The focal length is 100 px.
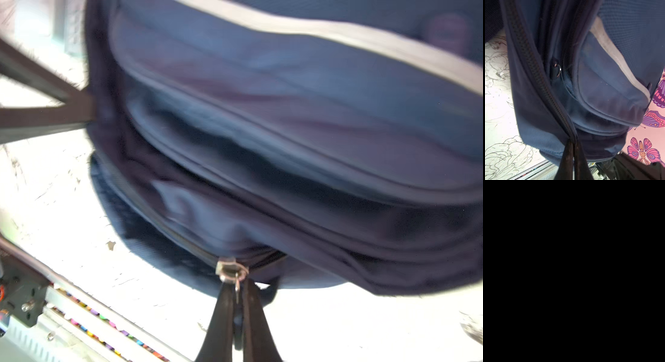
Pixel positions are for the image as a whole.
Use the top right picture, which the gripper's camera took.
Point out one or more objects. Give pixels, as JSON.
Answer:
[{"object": "zip", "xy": [532, 65]}]

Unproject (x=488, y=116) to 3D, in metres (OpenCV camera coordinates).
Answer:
(-0.111, 0.032, 0.129)

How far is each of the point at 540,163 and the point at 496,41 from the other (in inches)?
12.21

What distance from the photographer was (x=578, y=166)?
0.064 m

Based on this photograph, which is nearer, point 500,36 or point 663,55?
point 500,36

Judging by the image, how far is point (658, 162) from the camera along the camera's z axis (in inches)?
7.58

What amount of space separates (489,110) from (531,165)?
210mm

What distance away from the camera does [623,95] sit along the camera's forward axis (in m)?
0.128

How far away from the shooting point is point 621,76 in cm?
10.3

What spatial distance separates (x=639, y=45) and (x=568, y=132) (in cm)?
10.9

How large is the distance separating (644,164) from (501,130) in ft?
0.798

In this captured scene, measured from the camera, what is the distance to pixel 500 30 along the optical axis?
0.301 feet

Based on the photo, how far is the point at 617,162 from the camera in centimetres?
17.9

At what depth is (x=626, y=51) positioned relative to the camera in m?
0.097

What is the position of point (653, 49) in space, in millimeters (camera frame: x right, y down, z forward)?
(107, -52, 138)

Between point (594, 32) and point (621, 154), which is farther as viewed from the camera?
point (621, 154)

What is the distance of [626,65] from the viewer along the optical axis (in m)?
0.102
